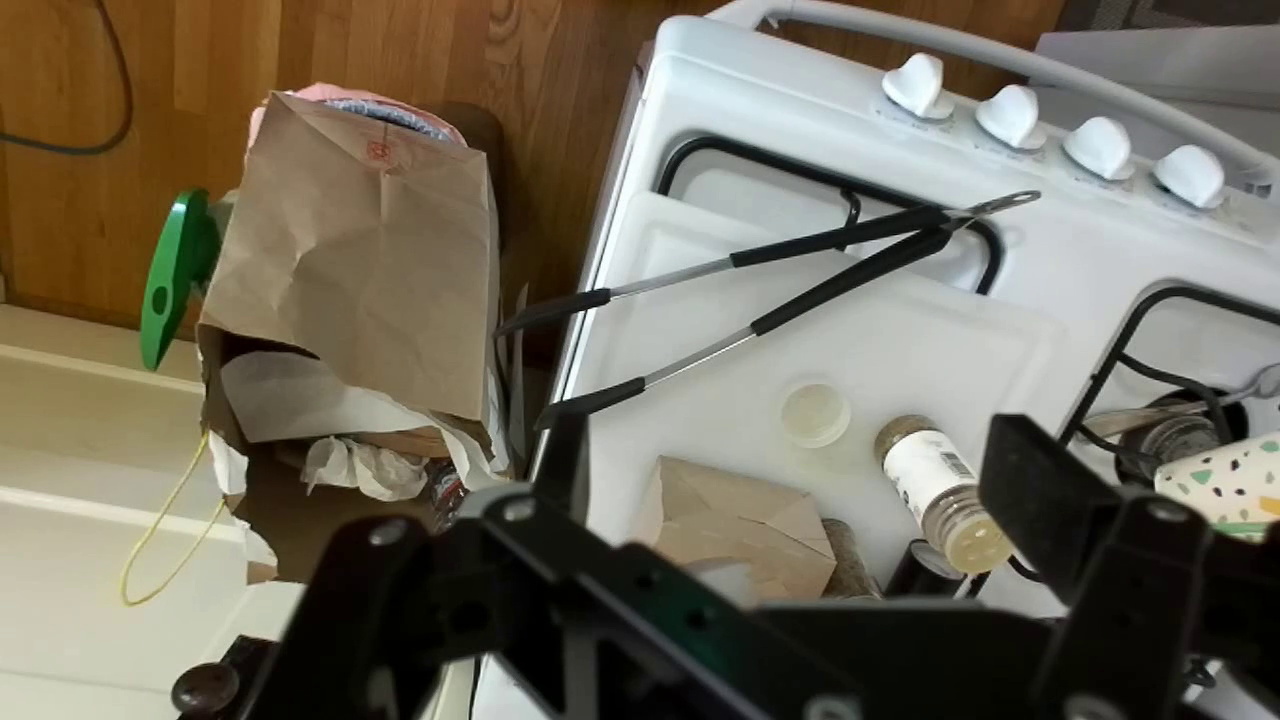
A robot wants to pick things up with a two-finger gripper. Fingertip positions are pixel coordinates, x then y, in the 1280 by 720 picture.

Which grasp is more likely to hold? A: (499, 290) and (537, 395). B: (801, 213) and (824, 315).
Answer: B

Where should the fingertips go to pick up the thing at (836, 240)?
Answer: [[758, 223], [785, 336]]

